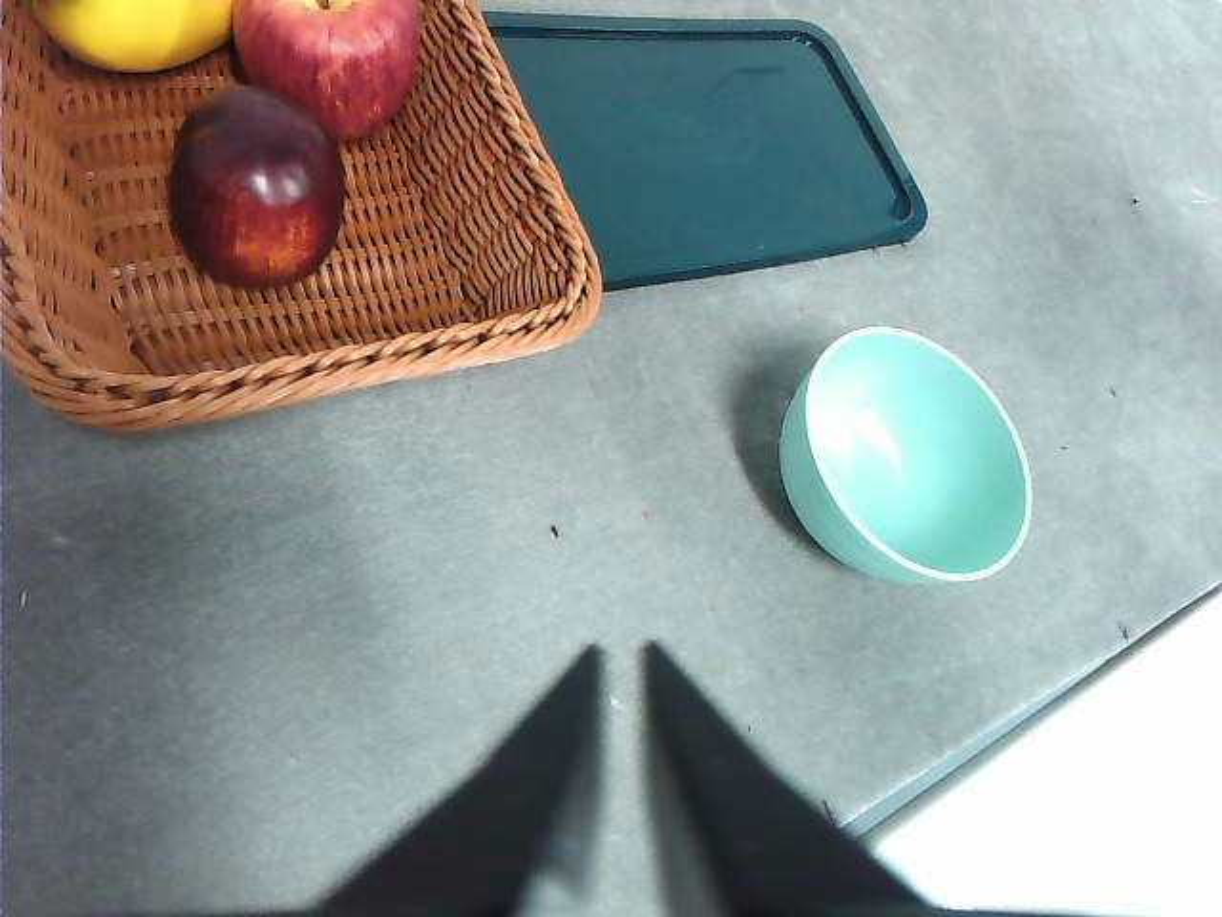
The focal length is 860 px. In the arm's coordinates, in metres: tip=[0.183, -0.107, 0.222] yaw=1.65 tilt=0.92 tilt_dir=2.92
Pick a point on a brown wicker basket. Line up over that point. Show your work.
Brown wicker basket: pixel (461, 266)
Spot straight below the gripper: (413, 829)
Error right in the picture ≈ -0.009 m (measured parallel to the ground, though from here the point appears right of the landing spot)
Error up in the picture ≈ 0.218 m
Picture right, in the arm's axes = (cos(yaw), sin(yaw)) = (cos(1.65), sin(1.65)) = (-0.079, 0.997)
Picture up, in the arm's axes = (-sin(yaw), cos(yaw)) = (-0.997, -0.079)
Move = error right × picture right + error up × picture up = -0.009 × (-0.079, 0.997) + 0.218 × (-0.997, -0.079) = (-0.217, -0.026) m
Target = tip + move = (0.183, -0.107) + (-0.217, -0.026) = (-0.034, -0.133) m
Length of the move = √((-0.217)² + (-0.026)²) = 0.219 m
Lined up before the move (within 0.02 m)? 0.219 ≥ 0.02, so no
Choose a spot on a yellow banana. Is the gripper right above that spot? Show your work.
Yellow banana: pixel (138, 37)
Spot straight below the gripper: (413, 829)
Error right in the picture ≈ -0.136 m
Error up in the picture ≈ 0.250 m
Picture right, in the arm's axes = (cos(yaw), sin(yaw)) = (cos(1.65), sin(1.65)) = (-0.079, 0.997)
Picture up, in the arm's axes = (-sin(yaw), cos(yaw)) = (-0.997, -0.079)
Move = error right × picture right + error up × picture up = -0.136 × (-0.079, 0.997) + 0.250 × (-0.997, -0.079) = (-0.239, -0.155) m
Target = tip + move = (0.183, -0.107) + (-0.239, -0.155) = (-0.056, -0.262) m
Length of the move = √((-0.239)² + (-0.155)²) = 0.285 m
Lined up (within 0.02 m)? 0.285 ≥ 0.02, so no
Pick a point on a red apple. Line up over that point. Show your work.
Red apple: pixel (340, 58)
Spot straight below the gripper: (413, 829)
Error right in the picture ≈ -0.067 m
Error up in the picture ≈ 0.250 m
Picture right, in the arm's axes = (cos(yaw), sin(yaw)) = (cos(1.65), sin(1.65)) = (-0.079, 0.997)
Picture up, in the arm's axes = (-sin(yaw), cos(yaw)) = (-0.997, -0.079)
Move = error right × picture right + error up × picture up = -0.067 × (-0.079, 0.997) + 0.250 × (-0.997, -0.079) = (-0.244, -0.087) m
Target = tip + move = (0.183, -0.107) + (-0.244, -0.087) = (-0.061, -0.194) m
Length of the move = √((-0.244)² + (-0.087)²) = 0.259 m
Lined up before the move (within 0.02 m)? 0.259 ≥ 0.02, so no
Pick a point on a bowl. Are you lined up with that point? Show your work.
Bowl: pixel (905, 472)
Spot straight below the gripper: (413, 829)
Error right in the picture ≈ 0.230 m
Error up in the picture ≈ 0.175 m
Picture right, in the arm's axes = (cos(yaw), sin(yaw)) = (cos(1.65), sin(1.65)) = (-0.079, 0.997)
Picture up, in the arm's axes = (-sin(yaw), cos(yaw)) = (-0.997, -0.079)
Move = error right × picture right + error up × picture up = 0.230 × (-0.079, 0.997) + 0.175 × (-0.997, -0.079) = (-0.193, 0.215) m
Target = tip + move = (0.183, -0.107) + (-0.193, 0.215) = (-0.010, 0.108) m
Length of the move = √((-0.193)² + 0.215²) = 0.289 m
Lined up (within 0.02 m)? 0.289 ≥ 0.02, so no
